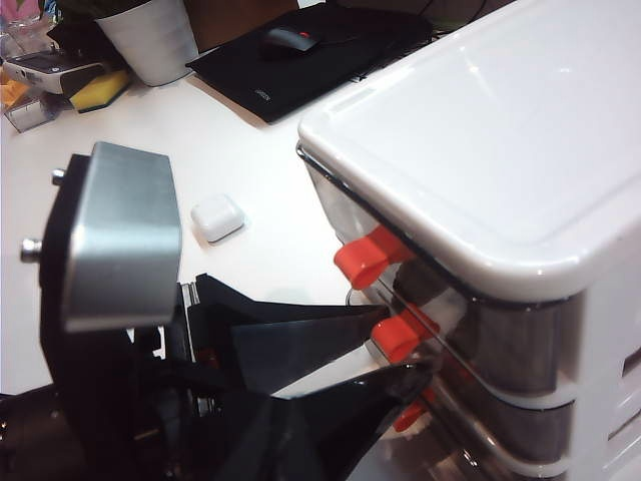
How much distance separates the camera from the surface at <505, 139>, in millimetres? About 138 millimetres.
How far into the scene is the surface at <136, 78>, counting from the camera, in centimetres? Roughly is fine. About 94 centimetres.
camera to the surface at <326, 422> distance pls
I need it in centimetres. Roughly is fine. About 16 centimetres.
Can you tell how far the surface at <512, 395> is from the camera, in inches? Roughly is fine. About 5 inches.
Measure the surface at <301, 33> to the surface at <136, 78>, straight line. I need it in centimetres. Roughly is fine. About 43 centimetres.
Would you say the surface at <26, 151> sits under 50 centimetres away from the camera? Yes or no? No.
